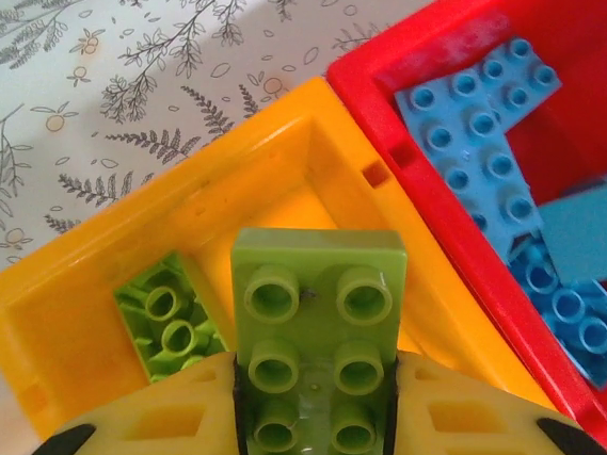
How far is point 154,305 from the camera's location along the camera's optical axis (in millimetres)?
166

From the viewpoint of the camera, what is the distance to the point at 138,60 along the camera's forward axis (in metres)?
0.20

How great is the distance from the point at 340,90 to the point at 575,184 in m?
0.14

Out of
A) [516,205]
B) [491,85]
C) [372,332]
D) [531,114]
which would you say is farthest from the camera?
[531,114]

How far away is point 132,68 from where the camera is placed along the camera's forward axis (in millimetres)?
202

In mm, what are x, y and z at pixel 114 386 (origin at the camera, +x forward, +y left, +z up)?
(137, 62, -52)

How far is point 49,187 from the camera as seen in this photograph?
0.20 m

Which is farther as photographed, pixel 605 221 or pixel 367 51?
pixel 605 221

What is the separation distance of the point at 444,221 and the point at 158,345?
0.12m

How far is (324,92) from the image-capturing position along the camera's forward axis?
12.2 cm

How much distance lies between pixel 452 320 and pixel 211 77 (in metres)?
0.16

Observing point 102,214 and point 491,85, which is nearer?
point 102,214

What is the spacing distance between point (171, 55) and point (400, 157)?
5.54 inches

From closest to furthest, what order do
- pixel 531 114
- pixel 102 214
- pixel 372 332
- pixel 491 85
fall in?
1. pixel 372 332
2. pixel 102 214
3. pixel 491 85
4. pixel 531 114

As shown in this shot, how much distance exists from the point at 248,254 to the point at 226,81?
0.15 metres

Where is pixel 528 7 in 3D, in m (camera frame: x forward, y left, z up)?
(0.157, -0.086, 0.084)

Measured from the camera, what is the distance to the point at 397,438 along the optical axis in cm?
6.5

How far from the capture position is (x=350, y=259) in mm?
74

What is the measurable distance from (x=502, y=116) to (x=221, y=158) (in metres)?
0.13

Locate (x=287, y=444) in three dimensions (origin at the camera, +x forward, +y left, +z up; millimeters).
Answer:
(85, 3, -45)

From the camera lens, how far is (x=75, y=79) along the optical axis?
0.20 meters

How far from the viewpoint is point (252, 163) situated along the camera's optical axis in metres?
0.13

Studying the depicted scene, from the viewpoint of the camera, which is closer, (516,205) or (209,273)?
(516,205)
